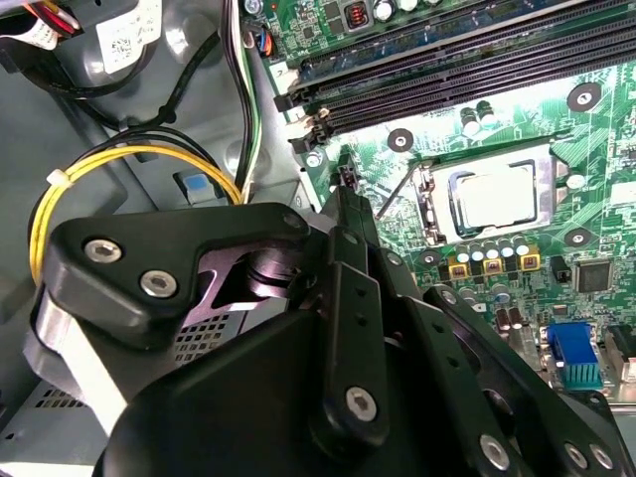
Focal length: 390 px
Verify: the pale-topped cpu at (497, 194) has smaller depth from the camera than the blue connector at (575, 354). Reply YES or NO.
YES

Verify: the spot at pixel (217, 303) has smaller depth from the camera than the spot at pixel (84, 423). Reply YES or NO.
YES

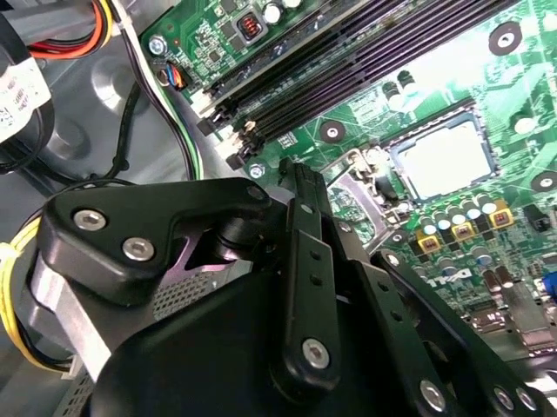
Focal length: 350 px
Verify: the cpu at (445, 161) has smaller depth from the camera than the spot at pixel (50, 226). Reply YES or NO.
NO

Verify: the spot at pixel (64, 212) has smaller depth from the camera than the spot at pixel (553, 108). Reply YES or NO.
YES

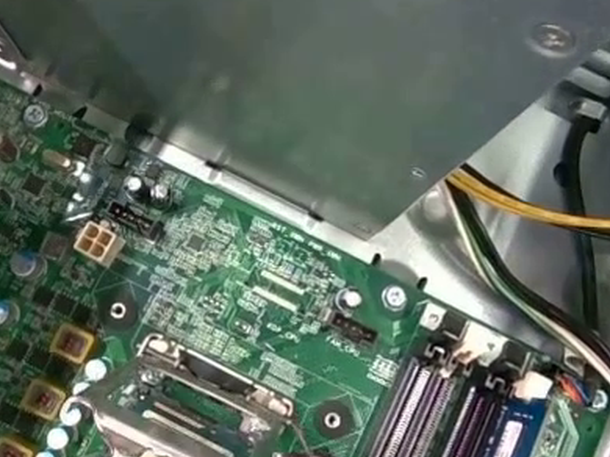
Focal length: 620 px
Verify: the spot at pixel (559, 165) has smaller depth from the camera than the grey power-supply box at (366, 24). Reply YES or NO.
NO

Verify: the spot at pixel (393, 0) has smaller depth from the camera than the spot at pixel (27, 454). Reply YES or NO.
YES

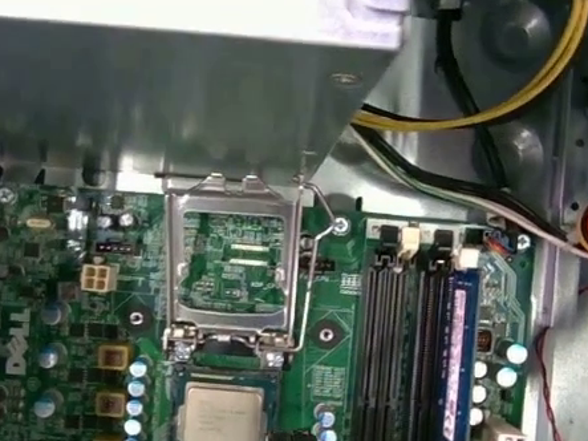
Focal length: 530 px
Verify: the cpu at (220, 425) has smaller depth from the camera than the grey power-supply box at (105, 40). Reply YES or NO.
NO

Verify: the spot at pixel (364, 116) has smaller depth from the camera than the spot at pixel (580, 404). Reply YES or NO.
YES

